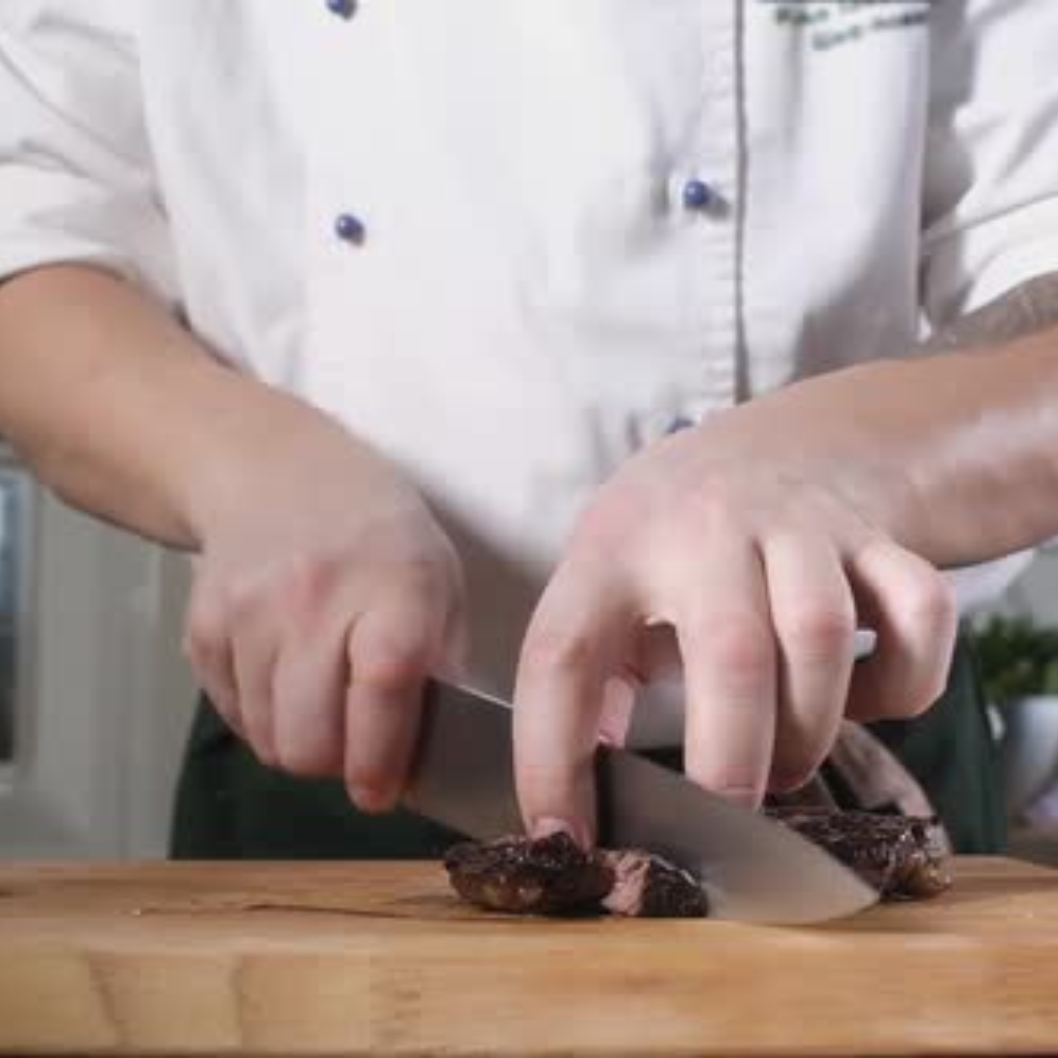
Input: How long is the piece of cooked meat at pixel 680,890?
Output: 0.19 meters
Input: How far back from the lens is the knife?
Output: 1.27 meters
